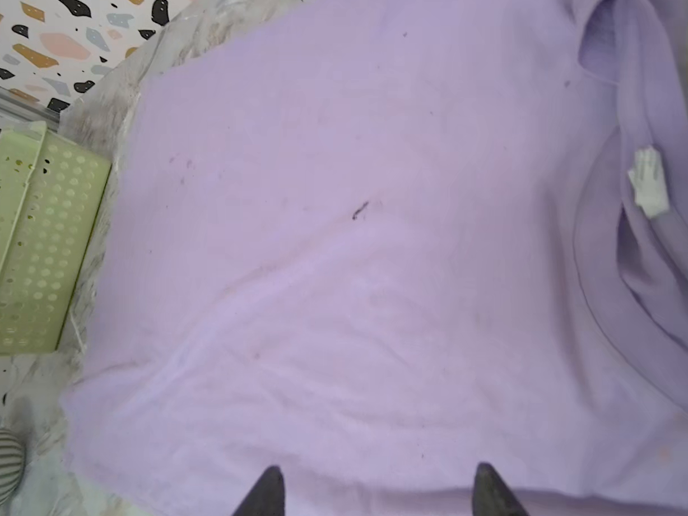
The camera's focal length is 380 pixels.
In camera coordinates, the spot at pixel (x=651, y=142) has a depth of eighteen centimetres.
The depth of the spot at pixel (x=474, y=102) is twenty-five centimetres.
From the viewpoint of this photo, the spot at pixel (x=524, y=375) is nineteen centimetres away.
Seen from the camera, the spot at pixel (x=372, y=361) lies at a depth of twenty-five centimetres.
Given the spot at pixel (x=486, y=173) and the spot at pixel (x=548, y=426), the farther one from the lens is the spot at pixel (x=486, y=173).
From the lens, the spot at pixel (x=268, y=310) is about thirty-two centimetres away.
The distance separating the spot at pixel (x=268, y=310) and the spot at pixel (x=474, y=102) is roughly twenty-two centimetres.
